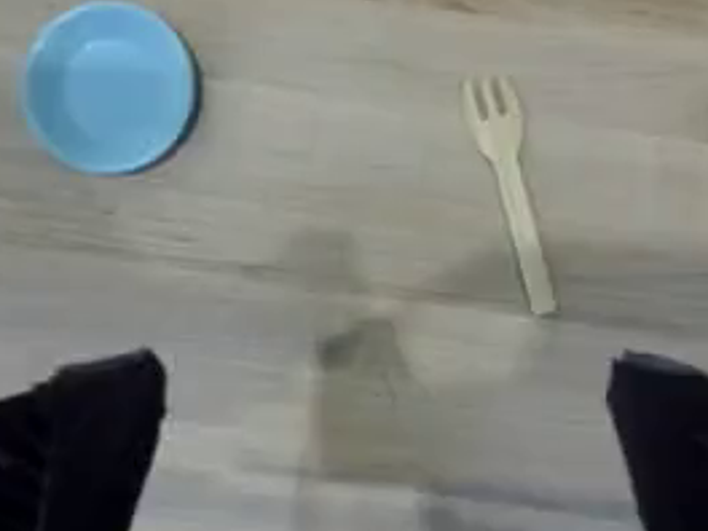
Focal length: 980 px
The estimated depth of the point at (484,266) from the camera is 46.1 cm.
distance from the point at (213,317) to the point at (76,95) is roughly 12.1 cm
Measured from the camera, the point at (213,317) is 46.3 cm away.
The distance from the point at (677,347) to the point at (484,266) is 9.9 cm.
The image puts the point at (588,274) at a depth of 45.9 cm.
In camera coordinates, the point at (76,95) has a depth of 46.4 cm.
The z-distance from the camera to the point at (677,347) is 45.7 cm.
